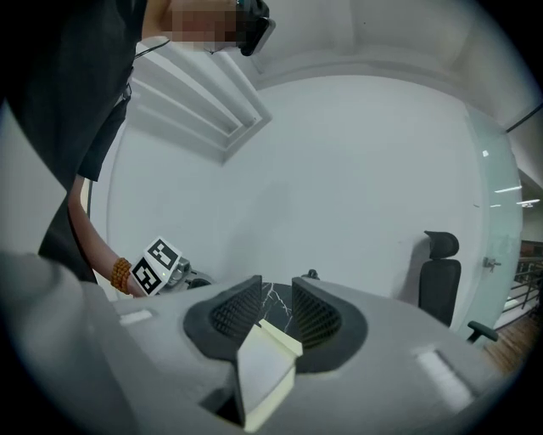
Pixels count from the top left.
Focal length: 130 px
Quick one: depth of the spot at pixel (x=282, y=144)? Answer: 40.5 in
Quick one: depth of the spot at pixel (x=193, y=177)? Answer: 41.6 in
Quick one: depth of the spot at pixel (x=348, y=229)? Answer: 31.1 in
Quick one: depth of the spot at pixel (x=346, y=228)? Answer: 31.3 in
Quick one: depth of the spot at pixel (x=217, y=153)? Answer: 49.1 in
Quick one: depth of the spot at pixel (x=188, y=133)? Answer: 36.5 in
